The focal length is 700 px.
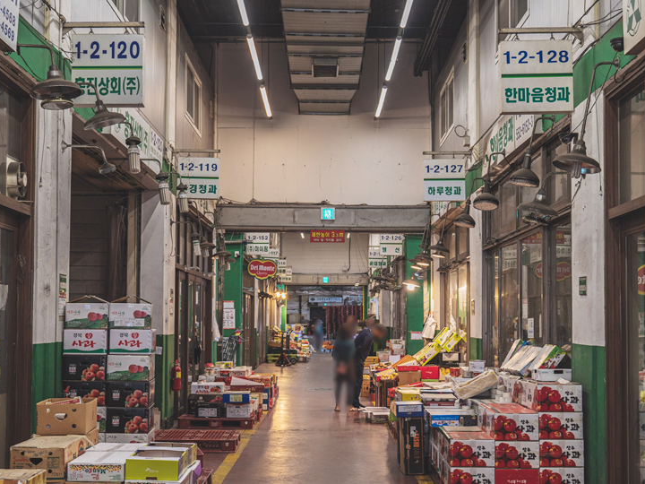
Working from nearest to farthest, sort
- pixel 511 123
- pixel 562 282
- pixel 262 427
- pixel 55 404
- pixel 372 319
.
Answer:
pixel 372 319, pixel 55 404, pixel 562 282, pixel 511 123, pixel 262 427

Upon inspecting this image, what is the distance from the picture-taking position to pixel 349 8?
35.4 ft

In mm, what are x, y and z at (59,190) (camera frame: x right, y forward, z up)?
(-2421, 6526, 474)

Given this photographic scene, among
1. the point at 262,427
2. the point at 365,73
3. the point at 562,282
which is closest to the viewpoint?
the point at 562,282

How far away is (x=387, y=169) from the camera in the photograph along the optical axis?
16088 millimetres

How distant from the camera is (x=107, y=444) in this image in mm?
5326

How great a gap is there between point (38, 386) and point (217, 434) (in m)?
3.27

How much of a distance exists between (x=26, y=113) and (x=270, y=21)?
894 centimetres

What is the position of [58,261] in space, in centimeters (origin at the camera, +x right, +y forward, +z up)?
(-241, 647, -18)

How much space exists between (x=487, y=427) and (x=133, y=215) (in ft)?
21.3

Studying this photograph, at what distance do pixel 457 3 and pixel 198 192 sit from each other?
5.89 metres

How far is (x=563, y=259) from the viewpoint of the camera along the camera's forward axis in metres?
7.18

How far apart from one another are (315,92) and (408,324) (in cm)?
626

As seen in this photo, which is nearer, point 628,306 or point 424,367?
point 628,306

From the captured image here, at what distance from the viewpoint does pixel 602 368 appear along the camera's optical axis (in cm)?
586

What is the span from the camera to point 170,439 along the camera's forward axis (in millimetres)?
8435

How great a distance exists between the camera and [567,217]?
7010 mm

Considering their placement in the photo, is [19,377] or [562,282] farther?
[562,282]

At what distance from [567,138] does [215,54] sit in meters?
10.4

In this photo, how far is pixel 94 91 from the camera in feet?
20.9

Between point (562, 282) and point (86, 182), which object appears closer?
point (562, 282)

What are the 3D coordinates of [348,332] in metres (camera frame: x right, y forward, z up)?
(0.10, 2.70, -0.35)

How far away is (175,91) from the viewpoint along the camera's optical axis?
37.8 feet
